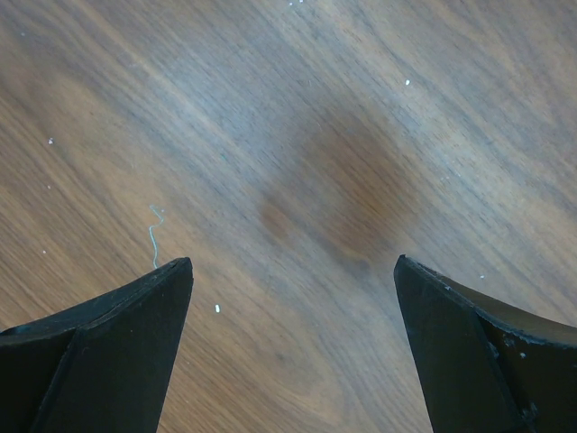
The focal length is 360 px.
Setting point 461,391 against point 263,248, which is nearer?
point 461,391

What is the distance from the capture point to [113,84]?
8.16 inches

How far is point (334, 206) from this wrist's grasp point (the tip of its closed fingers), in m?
0.063

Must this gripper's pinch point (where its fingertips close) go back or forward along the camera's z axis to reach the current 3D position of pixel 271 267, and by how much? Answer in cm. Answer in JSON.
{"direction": "forward", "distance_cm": 6.8}

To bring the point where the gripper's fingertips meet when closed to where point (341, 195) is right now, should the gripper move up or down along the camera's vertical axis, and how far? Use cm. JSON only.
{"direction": "up", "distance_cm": 3.3}

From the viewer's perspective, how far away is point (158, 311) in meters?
0.113

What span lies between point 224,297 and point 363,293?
89mm

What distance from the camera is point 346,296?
213 mm

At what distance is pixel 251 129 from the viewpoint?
0.652ft

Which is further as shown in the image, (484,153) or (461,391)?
(484,153)

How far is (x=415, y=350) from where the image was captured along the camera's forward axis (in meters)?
0.125

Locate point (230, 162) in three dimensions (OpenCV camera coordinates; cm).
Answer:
(-3.8, -3.4, 20.6)

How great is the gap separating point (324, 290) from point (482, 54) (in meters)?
0.149

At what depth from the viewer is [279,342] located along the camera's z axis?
230 millimetres

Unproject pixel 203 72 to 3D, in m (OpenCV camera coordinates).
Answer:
(-0.051, -0.083, 0.196)

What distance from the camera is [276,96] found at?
0.630ft

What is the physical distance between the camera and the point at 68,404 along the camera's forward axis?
0.069 metres

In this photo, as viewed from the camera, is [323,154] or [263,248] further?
[263,248]

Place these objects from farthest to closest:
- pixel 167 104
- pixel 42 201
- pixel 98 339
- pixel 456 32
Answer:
pixel 42 201 > pixel 167 104 > pixel 456 32 > pixel 98 339

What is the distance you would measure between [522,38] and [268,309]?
7.80 inches

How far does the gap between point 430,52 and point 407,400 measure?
0.665 ft

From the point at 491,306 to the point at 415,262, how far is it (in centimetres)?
4.3

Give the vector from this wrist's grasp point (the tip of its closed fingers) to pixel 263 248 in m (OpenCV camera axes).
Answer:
(-0.018, -0.002, 0.066)

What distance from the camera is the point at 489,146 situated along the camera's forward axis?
17.8 centimetres

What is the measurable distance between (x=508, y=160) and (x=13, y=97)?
11.56 inches

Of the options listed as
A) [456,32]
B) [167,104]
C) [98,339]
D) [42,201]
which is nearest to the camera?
[98,339]

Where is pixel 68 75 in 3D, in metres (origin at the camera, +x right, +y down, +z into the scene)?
(-0.137, -0.088, 0.211)
